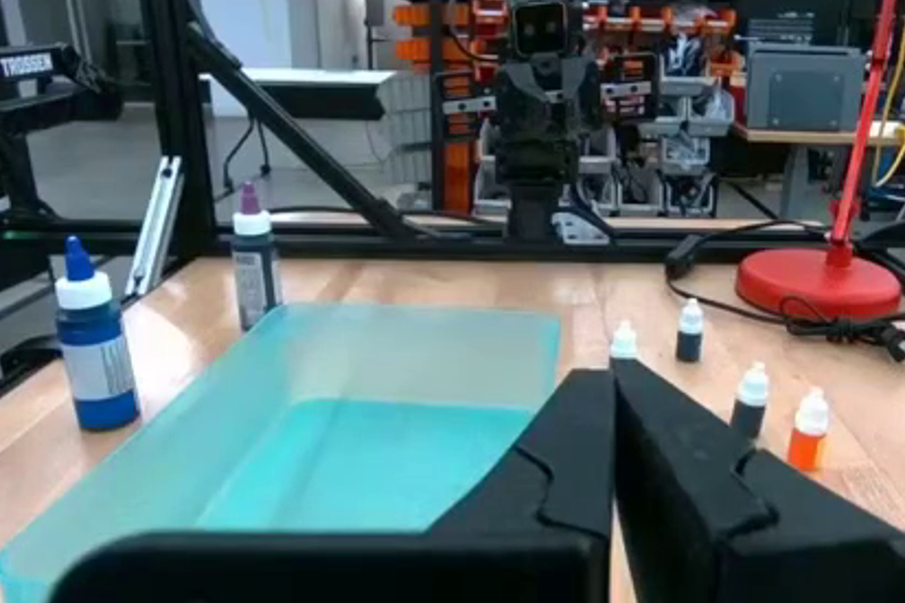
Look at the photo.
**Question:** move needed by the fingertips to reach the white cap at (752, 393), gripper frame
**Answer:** 0.119m to the right, 0.169m down and 0.282m forward.

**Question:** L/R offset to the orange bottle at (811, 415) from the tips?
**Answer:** 0.144m to the right.

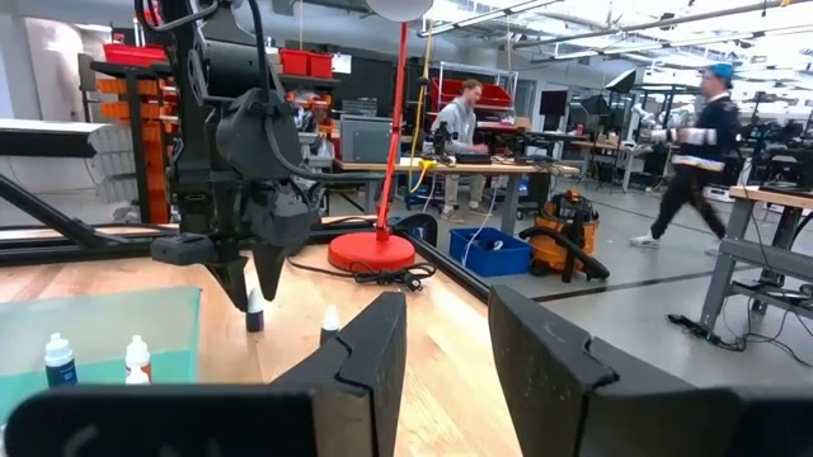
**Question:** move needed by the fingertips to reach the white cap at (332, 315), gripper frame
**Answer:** 0.092m to the left, 0.181m down and 0.280m forward.

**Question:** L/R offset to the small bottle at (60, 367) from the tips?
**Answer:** 0.304m to the left.

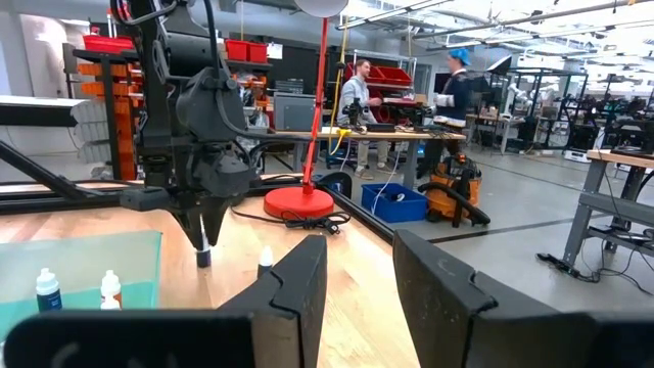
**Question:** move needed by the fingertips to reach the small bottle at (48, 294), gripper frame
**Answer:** 0.305m to the left, 0.172m down and 0.185m forward.

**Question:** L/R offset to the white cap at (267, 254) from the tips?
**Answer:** 0.092m to the left.

